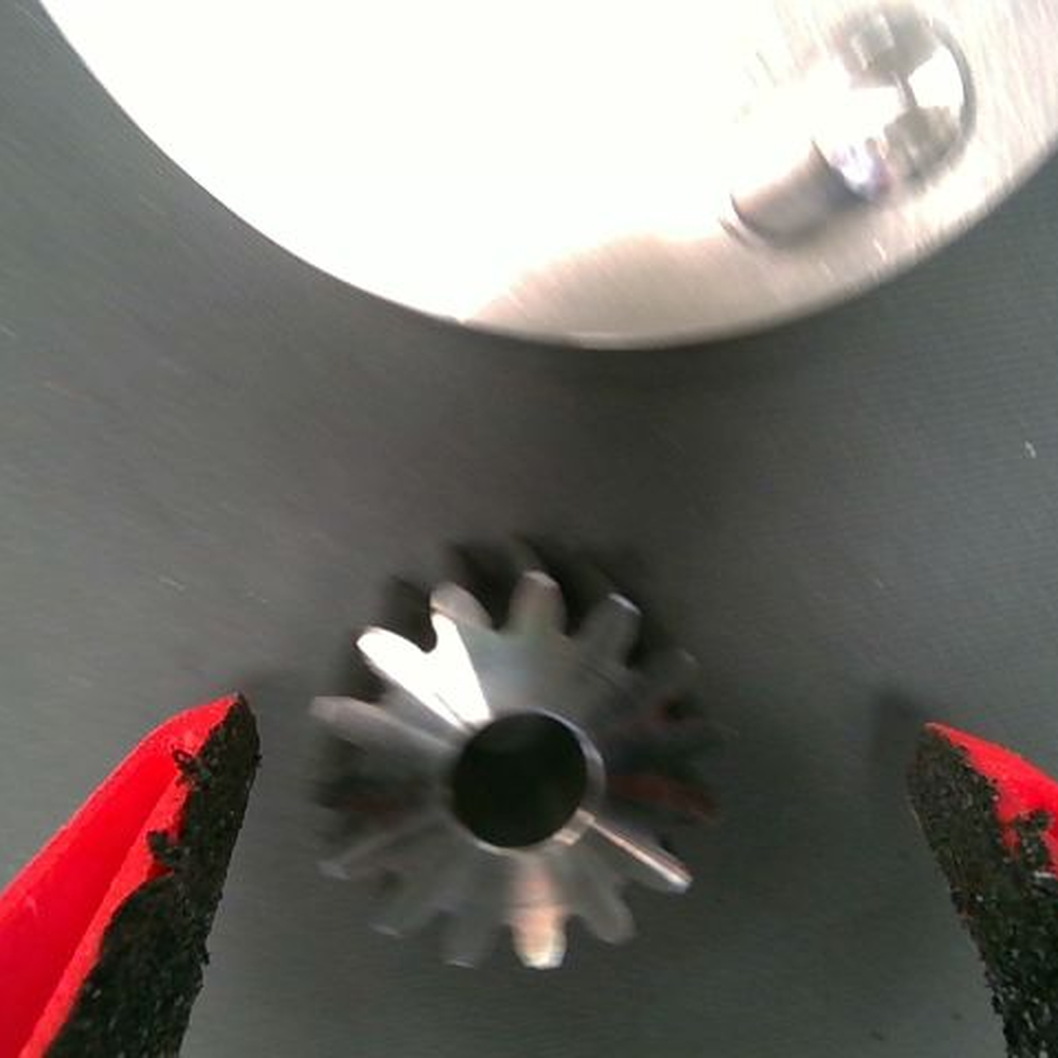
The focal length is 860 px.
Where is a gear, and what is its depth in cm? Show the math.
Location: (532, 750)
Opposite edges: (346, 785), (689, 757)
Apparent size = sqrt((689 - 346)^2 + (785 - 757)^2) = 344 px
Physical size ≈ 3.7 cm
Distance = focal length * physical size / apparent size = 860 * 3.7 / 344 = 9.2 cm
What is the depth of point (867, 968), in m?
0.119
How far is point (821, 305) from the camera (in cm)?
10.5
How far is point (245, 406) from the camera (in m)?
0.103
